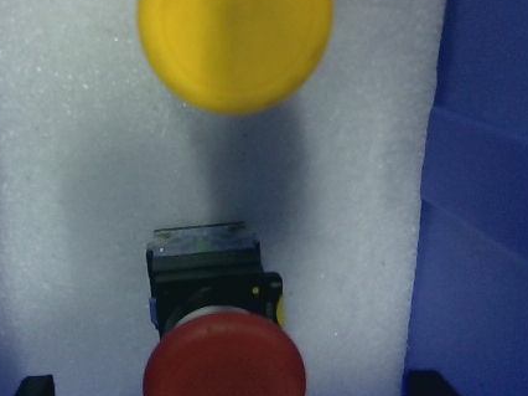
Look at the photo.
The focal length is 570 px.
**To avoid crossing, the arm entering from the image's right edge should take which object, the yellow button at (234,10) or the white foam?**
The yellow button

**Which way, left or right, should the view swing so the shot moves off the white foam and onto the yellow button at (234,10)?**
Right

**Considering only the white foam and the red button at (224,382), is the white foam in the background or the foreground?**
The background

